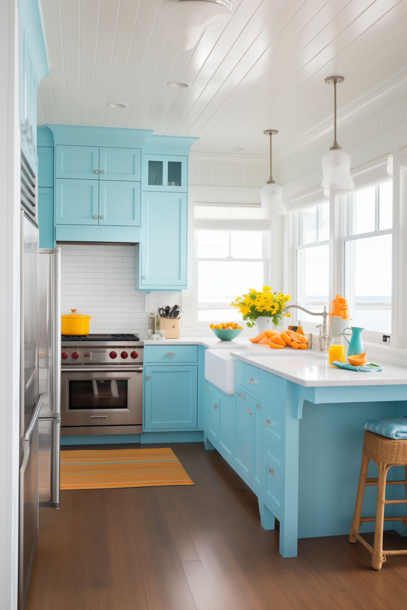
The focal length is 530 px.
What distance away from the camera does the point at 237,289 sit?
5578mm

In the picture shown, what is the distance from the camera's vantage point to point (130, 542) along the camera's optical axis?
2.86 metres

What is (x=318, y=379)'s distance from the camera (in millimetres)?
2514

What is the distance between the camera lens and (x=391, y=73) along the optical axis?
3285 mm

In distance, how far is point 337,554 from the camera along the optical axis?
2.71 metres

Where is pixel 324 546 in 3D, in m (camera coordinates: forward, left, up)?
(2.80, -0.64, -1.28)

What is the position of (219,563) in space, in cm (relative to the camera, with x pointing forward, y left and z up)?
(262, -8, -128)

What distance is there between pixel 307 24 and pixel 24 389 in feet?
7.45

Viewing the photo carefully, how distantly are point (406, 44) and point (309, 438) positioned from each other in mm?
2237

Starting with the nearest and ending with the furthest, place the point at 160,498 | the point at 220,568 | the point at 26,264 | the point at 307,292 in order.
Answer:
the point at 26,264 → the point at 220,568 → the point at 160,498 → the point at 307,292

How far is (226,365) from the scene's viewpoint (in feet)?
12.3

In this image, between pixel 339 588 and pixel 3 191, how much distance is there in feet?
7.22

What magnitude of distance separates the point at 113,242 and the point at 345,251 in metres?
2.07

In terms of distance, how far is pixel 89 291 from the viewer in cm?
521

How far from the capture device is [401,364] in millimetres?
3424

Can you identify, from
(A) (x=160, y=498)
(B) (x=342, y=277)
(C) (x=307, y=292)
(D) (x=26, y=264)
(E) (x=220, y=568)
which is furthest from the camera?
(C) (x=307, y=292)

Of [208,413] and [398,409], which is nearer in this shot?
[398,409]

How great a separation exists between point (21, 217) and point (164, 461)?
2.82 metres

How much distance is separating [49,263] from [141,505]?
164 cm

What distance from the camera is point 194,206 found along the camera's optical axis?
5.41 metres

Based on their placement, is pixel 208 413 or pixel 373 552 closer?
pixel 373 552

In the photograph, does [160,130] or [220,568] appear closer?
[220,568]

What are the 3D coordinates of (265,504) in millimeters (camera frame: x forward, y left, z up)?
(3004, -350, -1135)
